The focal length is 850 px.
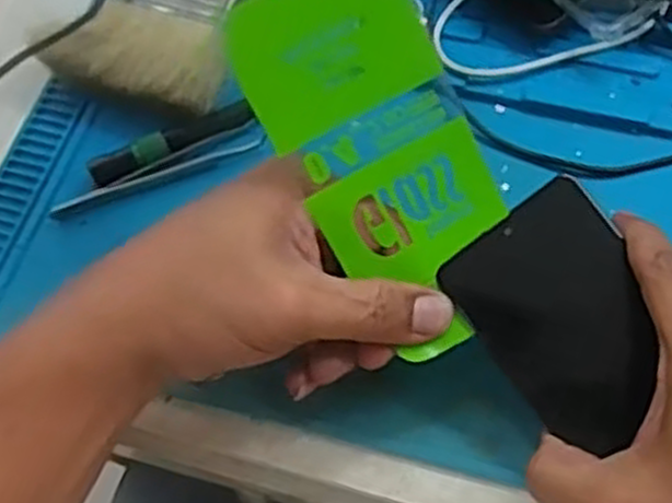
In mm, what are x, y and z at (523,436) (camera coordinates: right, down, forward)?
(81, 80, 355)

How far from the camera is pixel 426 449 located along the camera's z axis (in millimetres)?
372

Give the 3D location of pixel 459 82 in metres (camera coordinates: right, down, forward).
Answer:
(0.064, -0.085, 0.431)

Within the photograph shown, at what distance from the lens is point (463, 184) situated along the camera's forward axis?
0.346 meters

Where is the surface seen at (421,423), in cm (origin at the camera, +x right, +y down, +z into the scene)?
(3.9, 7.7, 37.4)

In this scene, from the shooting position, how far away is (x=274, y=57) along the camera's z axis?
1.043 ft

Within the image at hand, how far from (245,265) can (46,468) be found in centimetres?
10.8

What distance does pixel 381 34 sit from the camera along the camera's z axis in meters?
0.325

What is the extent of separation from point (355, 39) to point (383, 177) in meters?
0.053

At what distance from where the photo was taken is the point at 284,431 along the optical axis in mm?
389

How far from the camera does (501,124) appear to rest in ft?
1.373

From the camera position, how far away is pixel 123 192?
45.1 cm

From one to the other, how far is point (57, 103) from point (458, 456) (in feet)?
0.931

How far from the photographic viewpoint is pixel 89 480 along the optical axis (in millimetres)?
358

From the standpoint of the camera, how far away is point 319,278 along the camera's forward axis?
0.326 metres
